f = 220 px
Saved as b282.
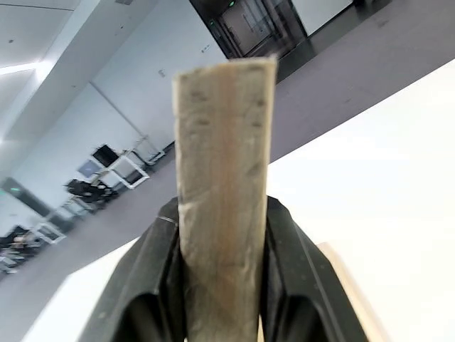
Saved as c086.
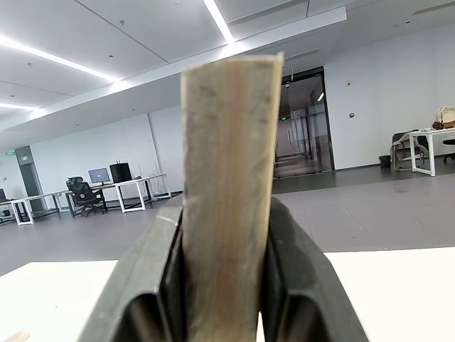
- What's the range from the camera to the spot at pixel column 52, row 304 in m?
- 0.381 m
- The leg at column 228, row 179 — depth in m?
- 0.060 m
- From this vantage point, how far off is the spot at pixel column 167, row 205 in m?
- 0.075 m
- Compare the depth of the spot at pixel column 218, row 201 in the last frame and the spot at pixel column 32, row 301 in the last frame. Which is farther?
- The spot at pixel column 32, row 301 in the last frame
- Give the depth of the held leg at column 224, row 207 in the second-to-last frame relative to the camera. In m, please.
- 0.060 m
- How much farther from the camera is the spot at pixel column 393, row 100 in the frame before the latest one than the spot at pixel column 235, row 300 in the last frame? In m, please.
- 0.298 m
